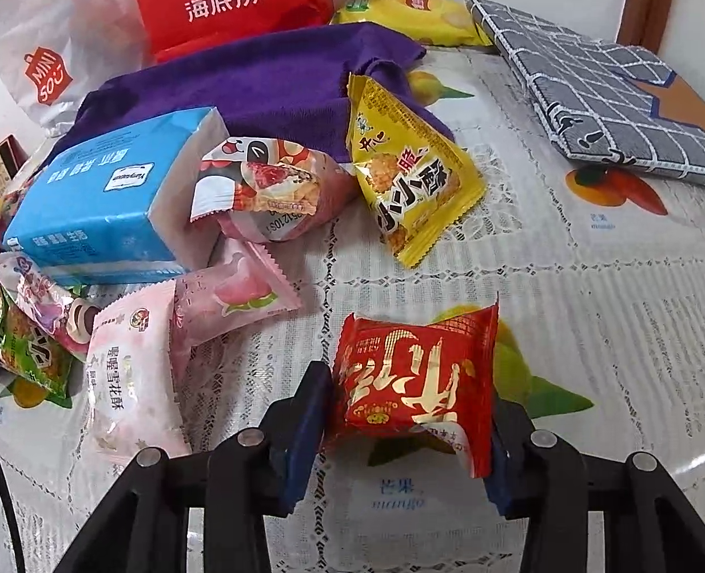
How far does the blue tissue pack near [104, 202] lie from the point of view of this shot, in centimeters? 13.1cm
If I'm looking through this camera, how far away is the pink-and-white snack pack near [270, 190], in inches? 4.7in
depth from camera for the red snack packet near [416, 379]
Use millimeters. 90mm
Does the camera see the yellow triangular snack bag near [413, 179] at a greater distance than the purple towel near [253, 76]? no
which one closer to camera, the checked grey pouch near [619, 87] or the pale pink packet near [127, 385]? the pale pink packet
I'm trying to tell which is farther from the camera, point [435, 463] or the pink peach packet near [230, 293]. the pink peach packet near [230, 293]
